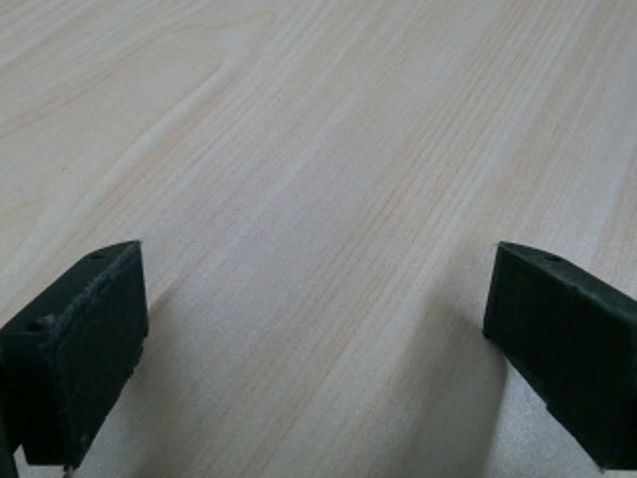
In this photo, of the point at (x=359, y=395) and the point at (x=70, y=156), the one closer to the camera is the point at (x=359, y=395).
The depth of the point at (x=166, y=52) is 5.7 inches.
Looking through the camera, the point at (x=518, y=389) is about 4.0 inches away.
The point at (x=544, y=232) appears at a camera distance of 4.8 inches.
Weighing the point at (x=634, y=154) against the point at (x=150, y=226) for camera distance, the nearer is the point at (x=150, y=226).
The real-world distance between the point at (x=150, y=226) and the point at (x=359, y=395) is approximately 2.7 inches.
